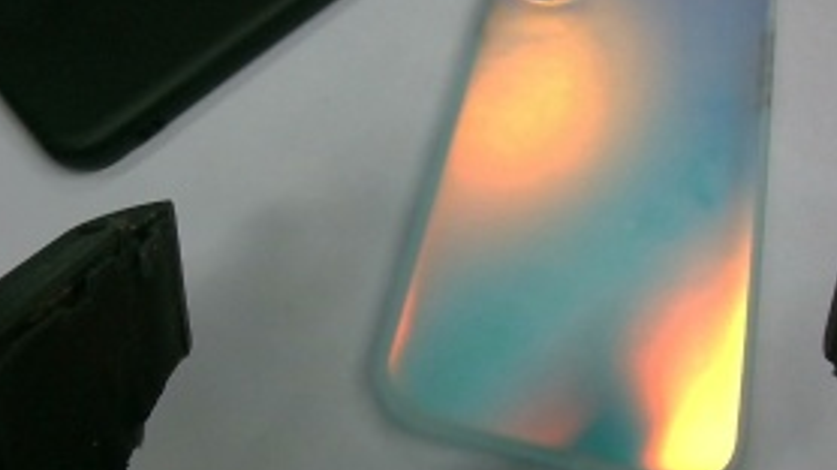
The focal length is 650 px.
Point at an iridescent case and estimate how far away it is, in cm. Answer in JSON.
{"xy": [567, 335], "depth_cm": 14.3}
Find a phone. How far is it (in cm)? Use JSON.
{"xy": [118, 7], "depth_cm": 16.8}
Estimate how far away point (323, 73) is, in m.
0.170
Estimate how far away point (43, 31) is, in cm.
16.6
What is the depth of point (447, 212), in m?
0.154
